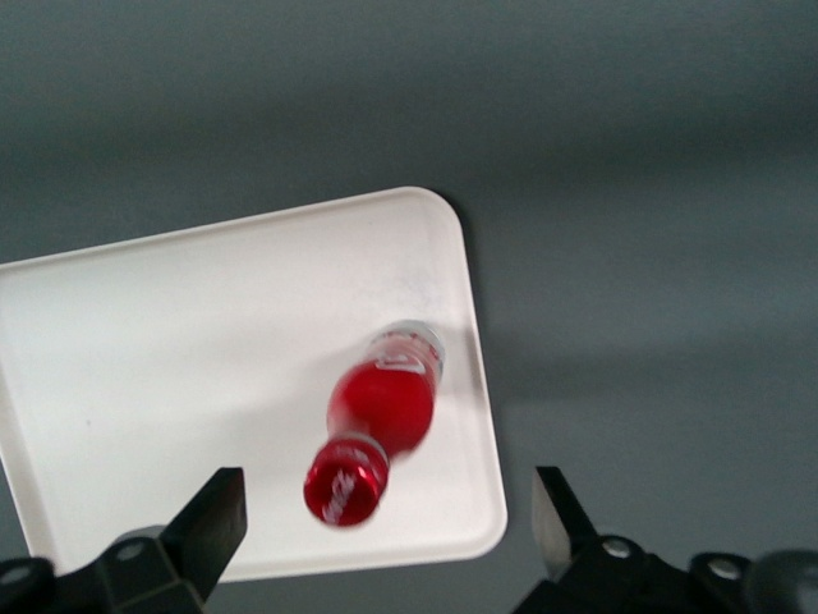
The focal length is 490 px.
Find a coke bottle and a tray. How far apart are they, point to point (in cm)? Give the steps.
Coke bottle: pixel (373, 434), depth ≈ 20.0 cm
Tray: pixel (193, 347), depth ≈ 35.9 cm
Difference in the image plane ≈ 14.7 cm
Depth difference = 35.9 - 20.0 = 15.9 cm
Straight-line distance = √(difference in the image plane² + depth difference²) = √(14.7² + 15.9²) = 21.7 cm
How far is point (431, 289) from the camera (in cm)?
33.7
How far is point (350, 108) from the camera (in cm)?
32.4
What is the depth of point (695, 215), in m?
0.316
